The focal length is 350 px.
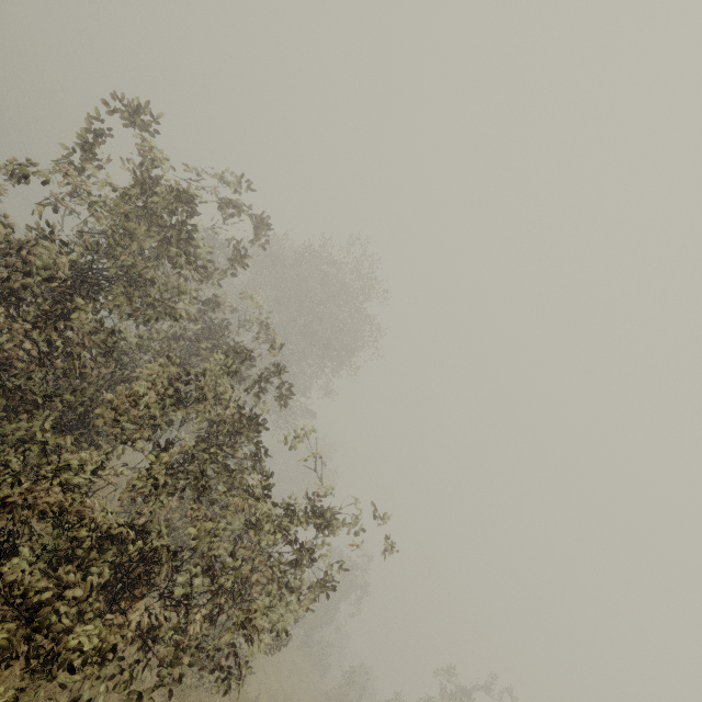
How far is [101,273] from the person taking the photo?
704 cm

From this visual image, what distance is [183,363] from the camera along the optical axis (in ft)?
30.1

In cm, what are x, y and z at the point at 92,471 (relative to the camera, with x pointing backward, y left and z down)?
(-532, 391, 182)

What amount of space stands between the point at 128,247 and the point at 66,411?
4.43m

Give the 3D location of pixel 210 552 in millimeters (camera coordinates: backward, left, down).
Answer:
(-4969, 1995, 2849)

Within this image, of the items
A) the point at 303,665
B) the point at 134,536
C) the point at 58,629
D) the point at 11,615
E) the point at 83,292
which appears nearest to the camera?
the point at 58,629

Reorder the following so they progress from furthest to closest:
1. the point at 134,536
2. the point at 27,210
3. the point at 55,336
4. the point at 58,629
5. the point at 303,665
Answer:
the point at 27,210 → the point at 303,665 → the point at 55,336 → the point at 134,536 → the point at 58,629

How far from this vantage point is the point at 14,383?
6.24 metres

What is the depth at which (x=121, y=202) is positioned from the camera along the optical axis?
588cm

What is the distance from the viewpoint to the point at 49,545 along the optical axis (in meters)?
4.62

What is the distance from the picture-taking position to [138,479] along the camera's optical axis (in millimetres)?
4234

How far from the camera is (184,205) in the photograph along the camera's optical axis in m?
6.14

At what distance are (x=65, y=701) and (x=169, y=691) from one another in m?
3.13

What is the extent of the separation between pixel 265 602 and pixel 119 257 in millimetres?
6031

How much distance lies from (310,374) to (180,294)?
58.7 ft

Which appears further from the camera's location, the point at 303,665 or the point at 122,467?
the point at 303,665

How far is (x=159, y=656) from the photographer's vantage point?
4398 mm

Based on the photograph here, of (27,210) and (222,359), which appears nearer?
(222,359)

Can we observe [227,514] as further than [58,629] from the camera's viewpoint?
Yes

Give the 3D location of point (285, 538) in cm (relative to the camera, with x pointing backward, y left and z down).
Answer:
(-532, 99, 284)
